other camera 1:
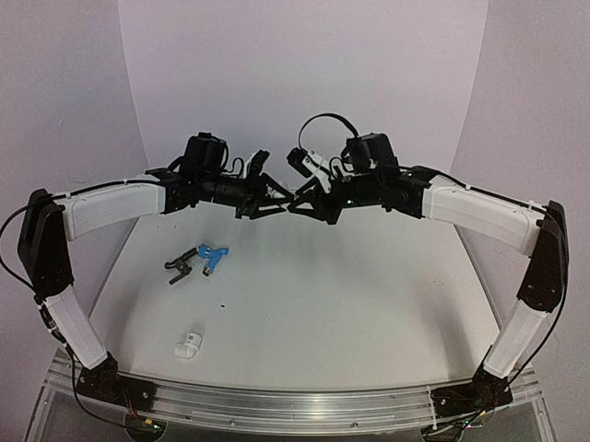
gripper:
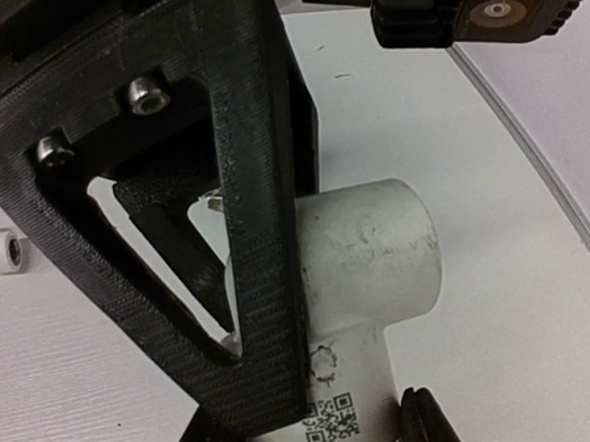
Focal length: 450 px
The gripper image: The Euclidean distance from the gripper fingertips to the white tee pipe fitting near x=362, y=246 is 4.0 centimeters.
